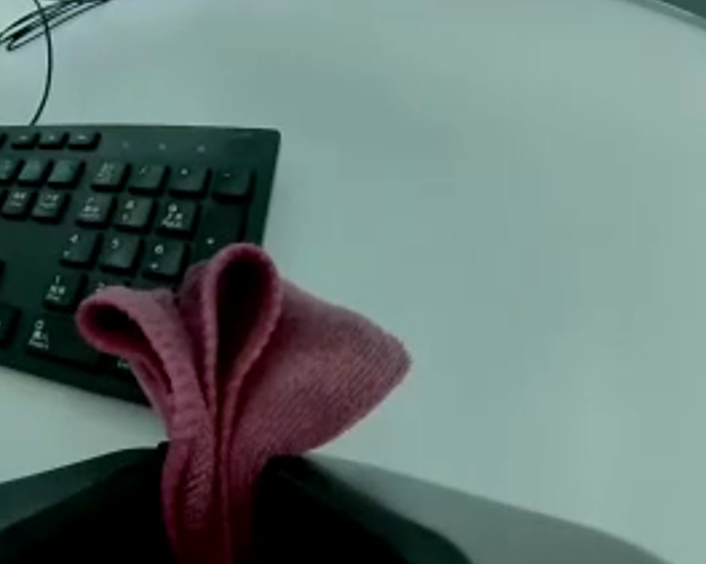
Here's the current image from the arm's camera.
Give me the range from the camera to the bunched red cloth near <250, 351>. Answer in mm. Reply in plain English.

It's 96 mm away.

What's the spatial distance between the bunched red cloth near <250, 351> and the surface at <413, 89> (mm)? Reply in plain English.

Roughly 197 mm.

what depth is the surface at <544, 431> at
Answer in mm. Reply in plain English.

It's 149 mm away.

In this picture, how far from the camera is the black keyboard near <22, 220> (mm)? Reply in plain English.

Around 137 mm.

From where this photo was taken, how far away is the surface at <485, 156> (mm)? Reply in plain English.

210 mm from the camera.

